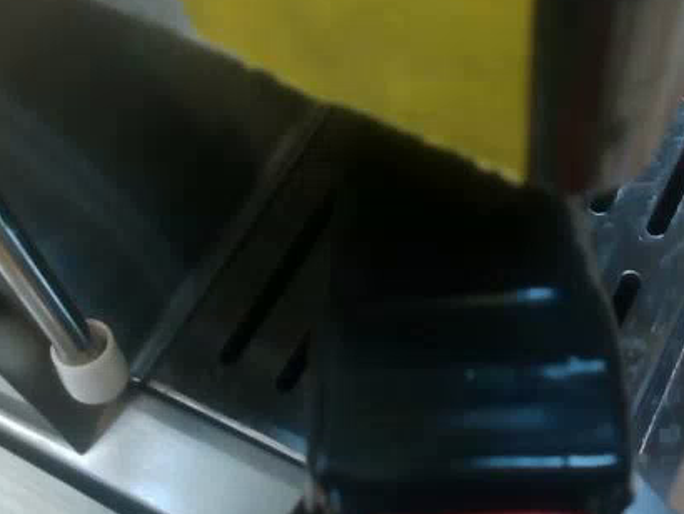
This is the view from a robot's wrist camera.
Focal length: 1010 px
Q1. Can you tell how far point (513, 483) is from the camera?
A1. 0.082 metres

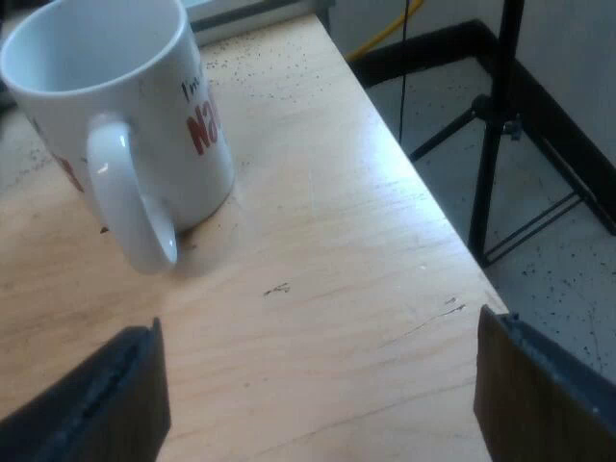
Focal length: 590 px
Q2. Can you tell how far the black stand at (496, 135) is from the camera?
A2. 0.801 metres

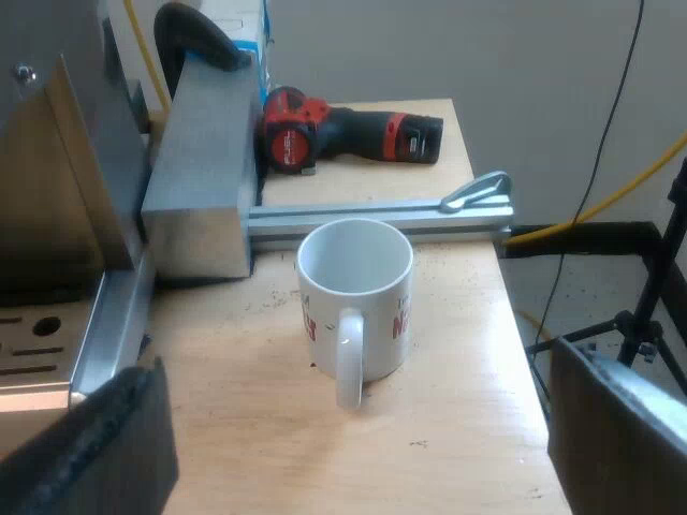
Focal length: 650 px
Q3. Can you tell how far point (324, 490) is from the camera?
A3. 0.420 metres

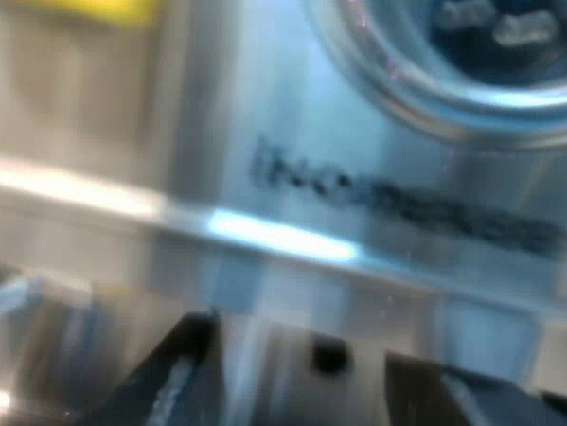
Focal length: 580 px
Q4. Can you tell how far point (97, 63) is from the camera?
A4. 0.075 metres

